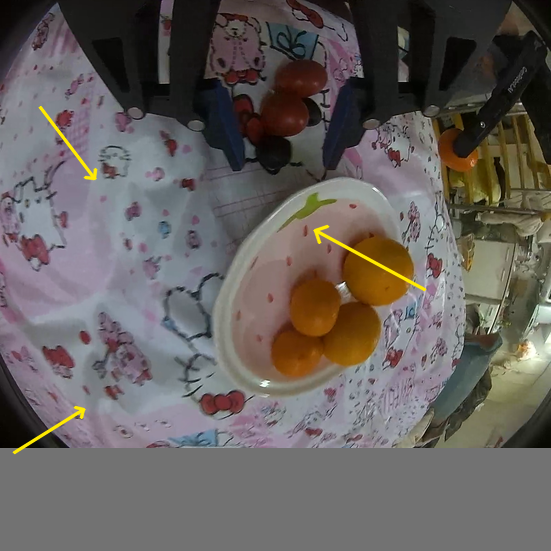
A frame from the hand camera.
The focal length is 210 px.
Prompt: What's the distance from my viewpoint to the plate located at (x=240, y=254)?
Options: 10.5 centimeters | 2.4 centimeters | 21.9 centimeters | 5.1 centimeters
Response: 10.5 centimeters

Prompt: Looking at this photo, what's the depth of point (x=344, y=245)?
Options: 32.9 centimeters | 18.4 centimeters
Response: 18.4 centimeters

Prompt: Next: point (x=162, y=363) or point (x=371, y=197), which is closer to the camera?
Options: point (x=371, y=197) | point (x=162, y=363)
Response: point (x=162, y=363)

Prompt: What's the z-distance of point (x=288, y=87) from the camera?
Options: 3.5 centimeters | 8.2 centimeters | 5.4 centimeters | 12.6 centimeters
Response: 12.6 centimeters

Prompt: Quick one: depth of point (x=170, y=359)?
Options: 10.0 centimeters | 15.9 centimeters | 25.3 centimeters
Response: 10.0 centimeters

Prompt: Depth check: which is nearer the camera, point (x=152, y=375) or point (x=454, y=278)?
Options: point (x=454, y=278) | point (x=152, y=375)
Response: point (x=152, y=375)

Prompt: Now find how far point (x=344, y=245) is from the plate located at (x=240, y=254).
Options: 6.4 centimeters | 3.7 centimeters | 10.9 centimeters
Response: 10.9 centimeters

